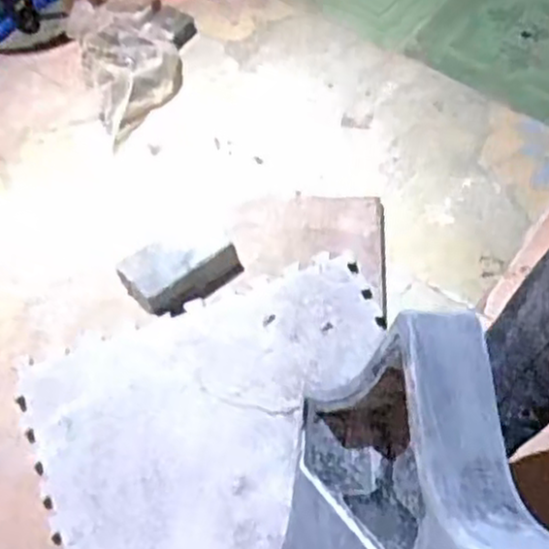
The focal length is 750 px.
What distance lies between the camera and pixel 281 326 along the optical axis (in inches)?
25.34

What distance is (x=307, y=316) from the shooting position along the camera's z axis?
0.646 meters

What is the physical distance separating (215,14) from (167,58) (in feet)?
0.537

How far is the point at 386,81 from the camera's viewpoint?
1334 millimetres

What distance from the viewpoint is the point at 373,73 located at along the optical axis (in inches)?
53.01

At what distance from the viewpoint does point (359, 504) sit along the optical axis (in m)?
0.388

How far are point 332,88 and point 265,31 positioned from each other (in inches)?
6.65

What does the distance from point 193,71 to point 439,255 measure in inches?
22.36

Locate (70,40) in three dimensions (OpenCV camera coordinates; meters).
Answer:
(-0.337, -0.392, 1.432)

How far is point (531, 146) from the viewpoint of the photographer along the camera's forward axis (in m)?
1.260

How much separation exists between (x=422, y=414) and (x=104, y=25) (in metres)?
1.223

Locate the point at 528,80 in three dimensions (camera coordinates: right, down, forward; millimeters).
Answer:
(456, -343, 1338)

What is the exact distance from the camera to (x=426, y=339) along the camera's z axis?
13.23 inches

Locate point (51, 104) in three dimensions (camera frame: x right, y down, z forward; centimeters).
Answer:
(-36.3, -27.6, 139.3)

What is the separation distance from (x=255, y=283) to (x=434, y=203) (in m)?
0.614

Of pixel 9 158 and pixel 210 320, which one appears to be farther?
pixel 9 158

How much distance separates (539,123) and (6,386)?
39.27 inches

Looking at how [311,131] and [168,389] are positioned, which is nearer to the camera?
[168,389]

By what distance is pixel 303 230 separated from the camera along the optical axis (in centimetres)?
71.0

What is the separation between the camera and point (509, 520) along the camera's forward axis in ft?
0.956

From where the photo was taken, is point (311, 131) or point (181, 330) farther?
point (311, 131)
